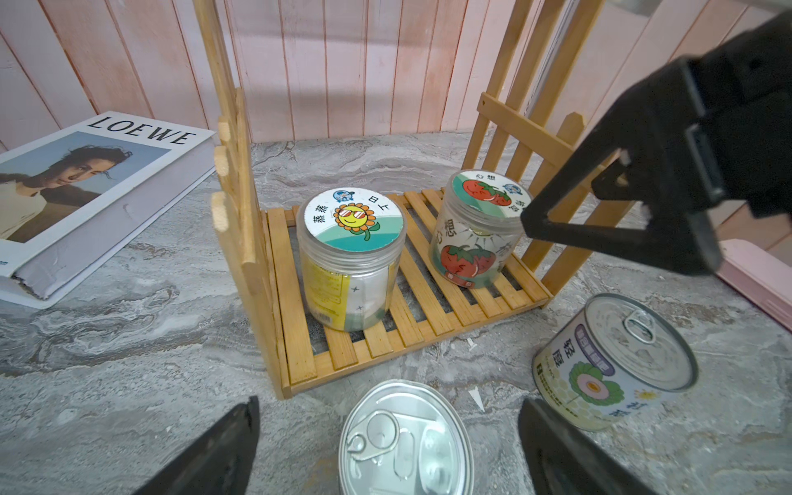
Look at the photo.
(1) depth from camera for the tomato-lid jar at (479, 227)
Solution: ~239 mm.
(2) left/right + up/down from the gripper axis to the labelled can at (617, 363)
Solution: 151 mm to the right, 56 mm down.
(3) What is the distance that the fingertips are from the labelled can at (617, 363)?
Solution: ~176 mm.
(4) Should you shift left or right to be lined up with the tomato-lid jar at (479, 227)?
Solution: Right.
